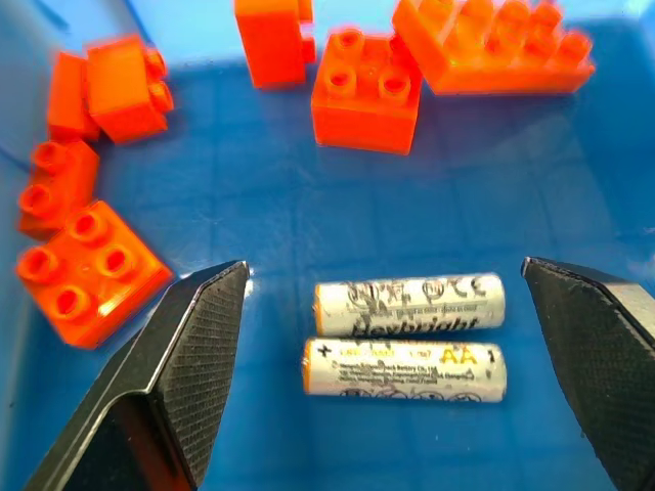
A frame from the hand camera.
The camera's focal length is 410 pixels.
How wide does the hand have to open to take the battery seen at (387, 368) (centimeters)?
1.4 centimeters
